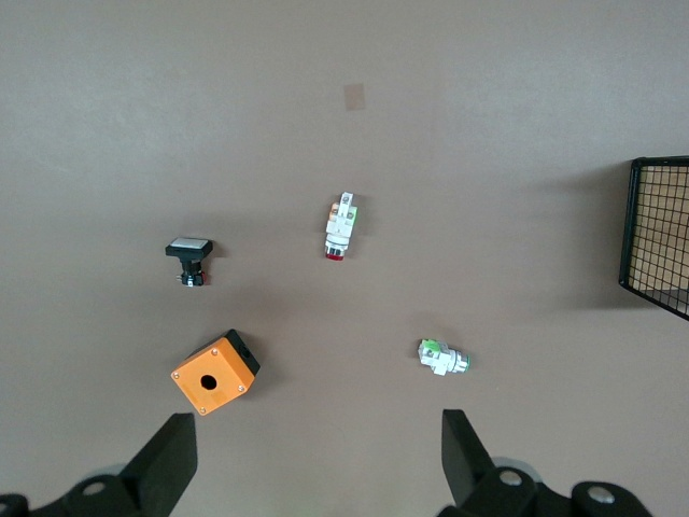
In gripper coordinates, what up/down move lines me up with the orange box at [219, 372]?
down: 108 mm
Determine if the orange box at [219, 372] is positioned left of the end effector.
yes
